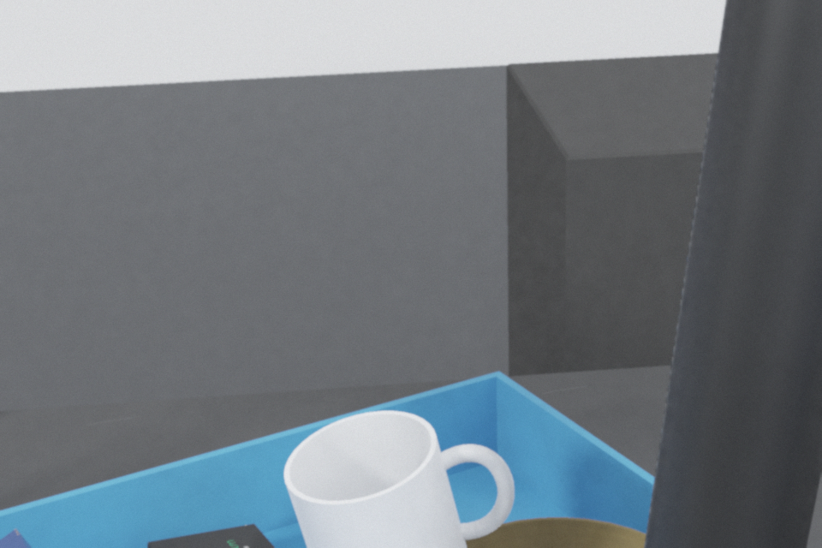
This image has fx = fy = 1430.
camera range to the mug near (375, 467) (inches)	34.5
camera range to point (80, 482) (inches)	43.3
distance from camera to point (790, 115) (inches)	15.7
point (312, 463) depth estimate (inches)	33.6
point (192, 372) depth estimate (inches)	112.0
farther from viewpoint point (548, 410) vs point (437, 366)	point (437, 366)
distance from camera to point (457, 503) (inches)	41.2
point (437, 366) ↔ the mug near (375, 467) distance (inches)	77.3
